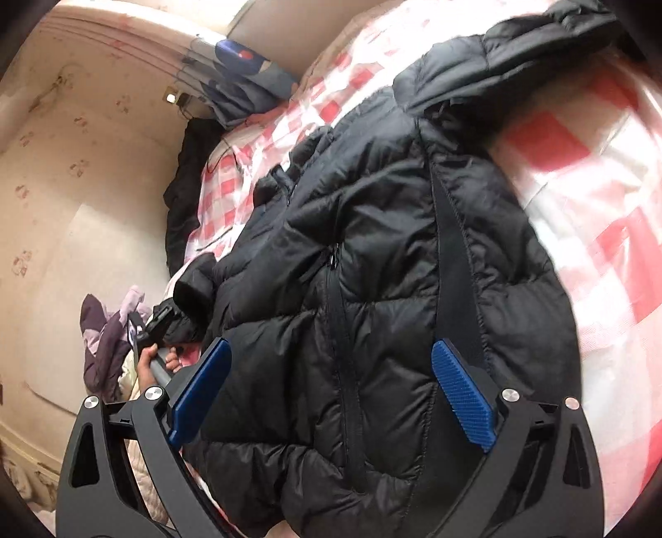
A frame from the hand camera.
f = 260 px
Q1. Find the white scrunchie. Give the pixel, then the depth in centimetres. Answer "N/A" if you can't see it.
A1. N/A

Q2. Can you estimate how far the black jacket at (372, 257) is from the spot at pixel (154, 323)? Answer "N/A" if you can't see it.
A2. 51.1 centimetres

